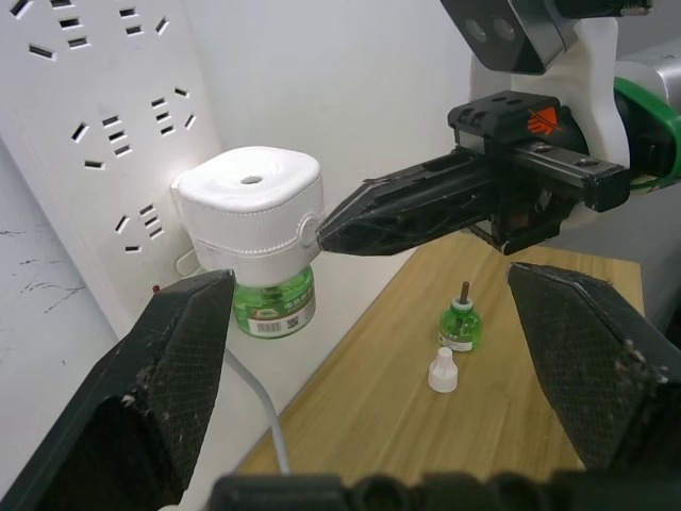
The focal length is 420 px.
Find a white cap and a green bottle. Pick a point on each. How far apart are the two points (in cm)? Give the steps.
White cap: at (443, 377), depth ≈ 39.4 cm
Green bottle: at (460, 322), depth ≈ 42.0 cm
Offset in the image plane ≈ 5.3 cm
Depth offset = 42.0 - 39.4 = 2.6 cm
Distance = sqrt(offset in the image plane^2 + depth offset^2) = sqrt(5.3^2 + 2.6^2) = 5.9 cm
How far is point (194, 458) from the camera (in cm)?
7.5
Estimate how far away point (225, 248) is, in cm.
16.9
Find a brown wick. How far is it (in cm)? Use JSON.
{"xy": [462, 300], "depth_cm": 41.3}
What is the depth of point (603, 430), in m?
0.070
